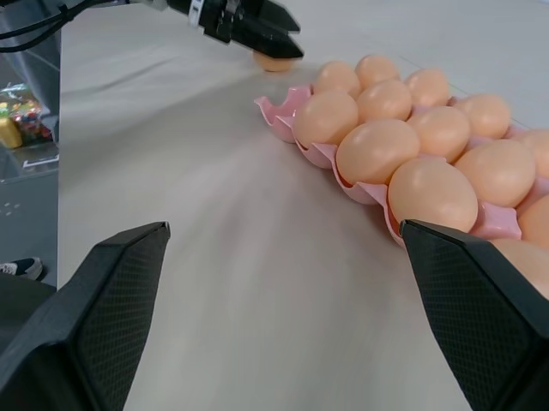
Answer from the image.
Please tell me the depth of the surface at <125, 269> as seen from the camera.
about 7.1 cm

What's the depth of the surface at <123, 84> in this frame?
about 36.5 cm

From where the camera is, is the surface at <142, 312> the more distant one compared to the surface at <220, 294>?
no

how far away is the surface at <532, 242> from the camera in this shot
about 16.2 cm

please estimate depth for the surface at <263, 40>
about 31.8 cm

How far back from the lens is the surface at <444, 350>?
about 7.8 cm

